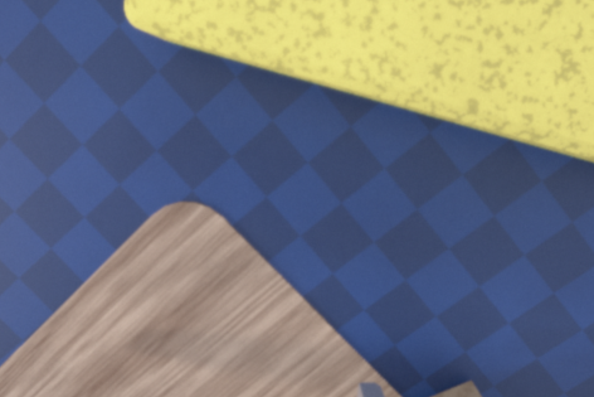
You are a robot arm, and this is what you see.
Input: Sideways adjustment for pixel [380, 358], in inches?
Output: Maybe 2.2 in right.
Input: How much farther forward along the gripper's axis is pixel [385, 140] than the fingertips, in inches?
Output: 1.3 in ahead.
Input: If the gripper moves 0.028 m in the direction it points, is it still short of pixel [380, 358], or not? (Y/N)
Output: N.
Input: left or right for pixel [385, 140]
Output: Right, as far as I can tell.
